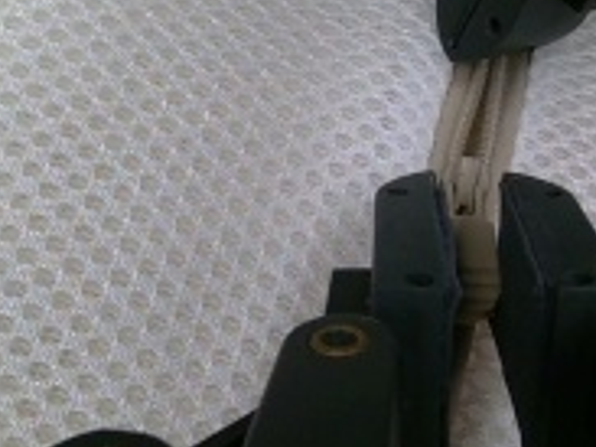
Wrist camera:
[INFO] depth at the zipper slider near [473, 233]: 10cm
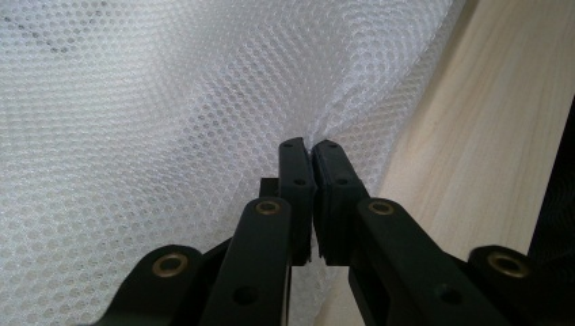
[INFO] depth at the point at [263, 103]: 12cm
